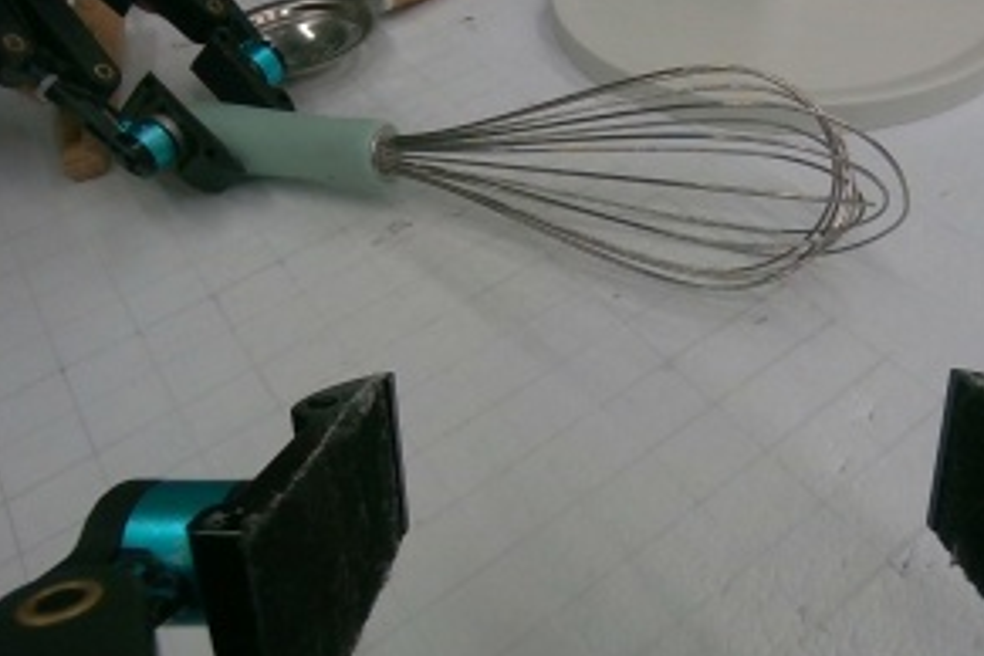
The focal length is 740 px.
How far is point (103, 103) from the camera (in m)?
0.240
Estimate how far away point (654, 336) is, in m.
0.216
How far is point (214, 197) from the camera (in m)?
0.269
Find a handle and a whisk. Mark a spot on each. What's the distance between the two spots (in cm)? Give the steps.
Handle: pixel (285, 143), depth ≈ 25.5 cm
Whisk: pixel (684, 167), depth ≈ 26.3 cm
Gap across the image ≈ 14.0 cm
Depth gap = 26.3 − 25.5 = 0.8 cm
Straight-line distance = √(gap across the image² + depth gap²) = √(14.0² + 0.8²) = 14.0 cm
